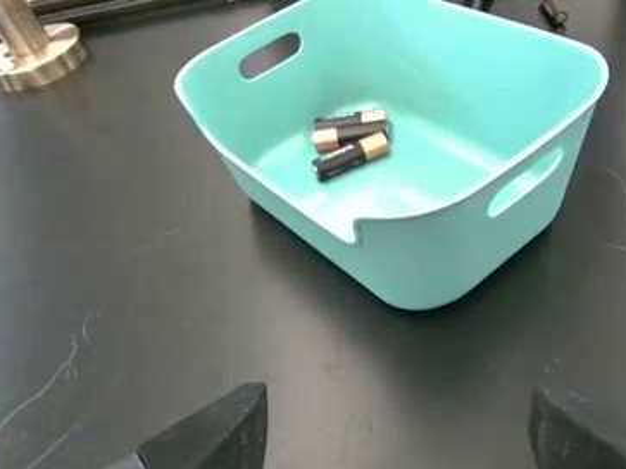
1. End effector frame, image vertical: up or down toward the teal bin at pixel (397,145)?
up
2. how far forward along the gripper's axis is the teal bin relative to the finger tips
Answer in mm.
331
